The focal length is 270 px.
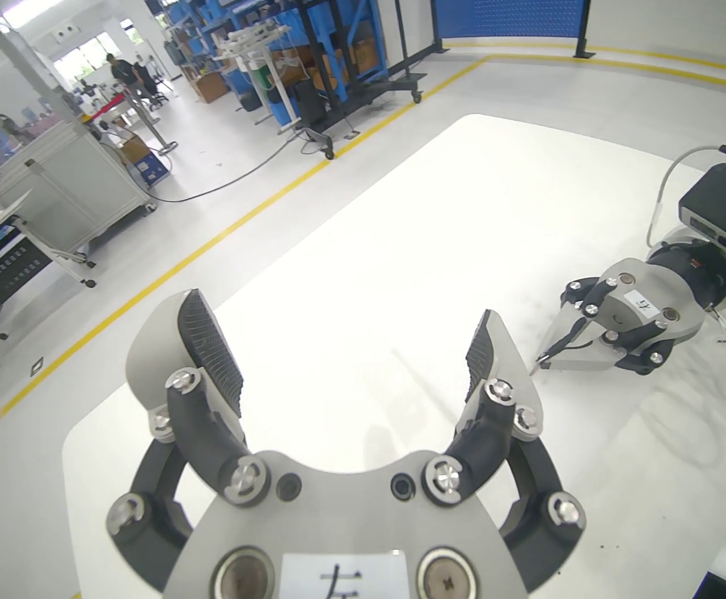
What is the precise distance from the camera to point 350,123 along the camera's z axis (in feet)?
7.720

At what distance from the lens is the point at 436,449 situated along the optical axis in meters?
0.264

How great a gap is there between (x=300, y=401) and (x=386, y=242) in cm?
26.8

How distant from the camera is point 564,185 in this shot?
404mm

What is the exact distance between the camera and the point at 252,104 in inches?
137.84

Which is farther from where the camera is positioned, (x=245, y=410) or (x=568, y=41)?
(x=568, y=41)

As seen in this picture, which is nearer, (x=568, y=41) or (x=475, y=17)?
(x=568, y=41)

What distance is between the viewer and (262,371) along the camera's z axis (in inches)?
14.33

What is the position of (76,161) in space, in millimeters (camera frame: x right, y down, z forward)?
(-2356, -1181, 2107)

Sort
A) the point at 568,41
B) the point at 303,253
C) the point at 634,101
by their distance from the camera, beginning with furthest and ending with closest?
the point at 568,41
the point at 634,101
the point at 303,253

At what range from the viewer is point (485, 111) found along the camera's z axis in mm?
1895

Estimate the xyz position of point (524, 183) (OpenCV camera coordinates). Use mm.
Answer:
(277, -190, 429)

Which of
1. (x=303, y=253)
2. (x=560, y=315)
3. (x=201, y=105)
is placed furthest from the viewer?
(x=201, y=105)

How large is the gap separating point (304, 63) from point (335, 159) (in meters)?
1.221

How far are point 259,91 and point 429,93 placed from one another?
6.431ft

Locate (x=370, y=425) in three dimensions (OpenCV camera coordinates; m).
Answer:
(0.018, 0.136, 0.292)

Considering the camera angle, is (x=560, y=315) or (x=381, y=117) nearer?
(x=560, y=315)

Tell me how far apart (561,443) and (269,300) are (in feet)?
1.322

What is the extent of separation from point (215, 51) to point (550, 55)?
4.664 m

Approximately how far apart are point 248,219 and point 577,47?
2.980 m

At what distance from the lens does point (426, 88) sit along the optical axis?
2.363 meters

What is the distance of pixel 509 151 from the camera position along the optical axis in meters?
0.483

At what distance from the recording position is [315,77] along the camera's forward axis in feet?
7.758
